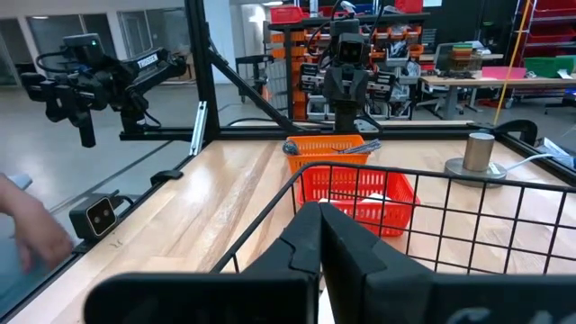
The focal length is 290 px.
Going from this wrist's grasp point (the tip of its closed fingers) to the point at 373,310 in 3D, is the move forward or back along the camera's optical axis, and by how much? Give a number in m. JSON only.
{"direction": "back", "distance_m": 0.056}

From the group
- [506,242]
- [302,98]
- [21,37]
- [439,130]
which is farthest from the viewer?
[21,37]

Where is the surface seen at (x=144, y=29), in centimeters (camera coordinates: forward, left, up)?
(409.3, 205.0, 190.0)

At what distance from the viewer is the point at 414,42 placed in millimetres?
2069

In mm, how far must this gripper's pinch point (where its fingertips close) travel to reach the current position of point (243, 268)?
260

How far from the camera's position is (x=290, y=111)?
275.9cm

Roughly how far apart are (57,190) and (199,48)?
2400 millimetres

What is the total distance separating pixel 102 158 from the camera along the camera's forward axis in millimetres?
2964

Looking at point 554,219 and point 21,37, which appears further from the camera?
point 21,37

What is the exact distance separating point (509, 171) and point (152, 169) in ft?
8.97

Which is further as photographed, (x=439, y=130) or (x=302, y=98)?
(x=302, y=98)

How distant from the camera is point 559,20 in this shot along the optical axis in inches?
107.19

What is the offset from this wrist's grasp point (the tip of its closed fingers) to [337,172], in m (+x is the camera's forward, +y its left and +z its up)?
(0.349, -0.065, 0.005)

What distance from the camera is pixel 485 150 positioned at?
19.40 inches

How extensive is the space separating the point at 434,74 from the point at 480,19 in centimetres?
140.1

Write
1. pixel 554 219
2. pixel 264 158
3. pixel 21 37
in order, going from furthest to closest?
pixel 21 37, pixel 264 158, pixel 554 219

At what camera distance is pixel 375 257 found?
6.4 cm

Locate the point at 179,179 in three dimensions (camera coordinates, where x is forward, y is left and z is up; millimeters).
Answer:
(571, 215, -32)

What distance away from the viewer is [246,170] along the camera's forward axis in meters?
0.60

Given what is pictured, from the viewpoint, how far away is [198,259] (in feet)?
1.16

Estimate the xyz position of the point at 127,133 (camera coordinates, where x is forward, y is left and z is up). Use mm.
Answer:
(816, 456, 84)

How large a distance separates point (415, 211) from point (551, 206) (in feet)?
0.66

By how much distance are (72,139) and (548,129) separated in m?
5.45

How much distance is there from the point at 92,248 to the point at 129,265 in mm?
74

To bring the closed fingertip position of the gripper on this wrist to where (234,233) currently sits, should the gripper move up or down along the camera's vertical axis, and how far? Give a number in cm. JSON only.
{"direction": "down", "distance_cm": 7.8}

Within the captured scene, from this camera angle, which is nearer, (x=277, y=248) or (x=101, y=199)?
(x=277, y=248)

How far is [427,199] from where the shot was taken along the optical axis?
46.3cm
